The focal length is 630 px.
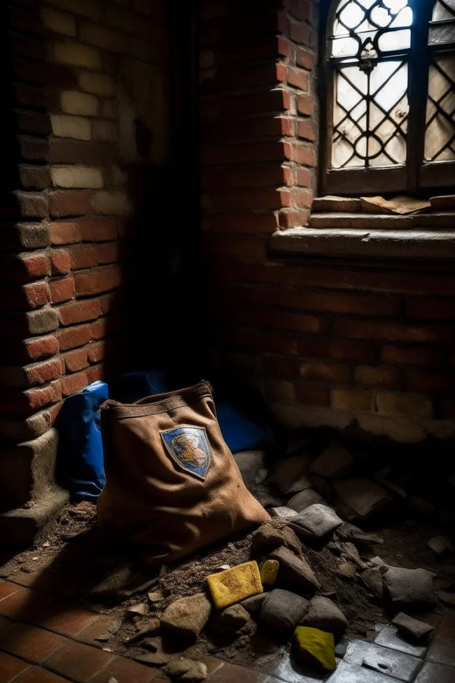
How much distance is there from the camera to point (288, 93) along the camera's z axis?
267 centimetres

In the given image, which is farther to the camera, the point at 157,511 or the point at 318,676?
the point at 157,511

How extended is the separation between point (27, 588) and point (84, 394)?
72cm

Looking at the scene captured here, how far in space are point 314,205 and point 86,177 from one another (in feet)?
3.39

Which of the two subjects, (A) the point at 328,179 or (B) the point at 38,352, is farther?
(A) the point at 328,179

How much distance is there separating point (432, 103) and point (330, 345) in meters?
1.10

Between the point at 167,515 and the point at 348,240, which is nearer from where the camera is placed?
the point at 167,515

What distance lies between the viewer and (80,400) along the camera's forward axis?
244cm

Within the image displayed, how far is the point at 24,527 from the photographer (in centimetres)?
228

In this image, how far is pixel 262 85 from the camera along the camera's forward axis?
267cm

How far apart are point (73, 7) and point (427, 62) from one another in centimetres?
143

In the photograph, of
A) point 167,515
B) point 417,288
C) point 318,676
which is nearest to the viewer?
point 318,676

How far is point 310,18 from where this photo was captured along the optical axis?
2775 millimetres

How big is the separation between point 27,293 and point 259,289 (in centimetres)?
104

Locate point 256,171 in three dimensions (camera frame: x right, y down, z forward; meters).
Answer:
(0.13, -0.74, 2.74)

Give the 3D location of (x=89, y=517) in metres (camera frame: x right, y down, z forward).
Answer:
(-0.52, 0.66, 2.37)

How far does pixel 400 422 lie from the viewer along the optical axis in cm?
263

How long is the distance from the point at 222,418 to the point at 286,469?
0.35 m

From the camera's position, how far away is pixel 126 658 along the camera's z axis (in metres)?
1.73

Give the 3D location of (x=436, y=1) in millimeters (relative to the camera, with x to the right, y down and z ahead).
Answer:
(852, -1382, 2578)

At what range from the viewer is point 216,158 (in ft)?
9.24

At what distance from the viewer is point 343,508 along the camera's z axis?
2.44 meters

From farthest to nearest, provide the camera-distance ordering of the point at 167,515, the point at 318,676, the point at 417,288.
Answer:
the point at 417,288 > the point at 167,515 > the point at 318,676
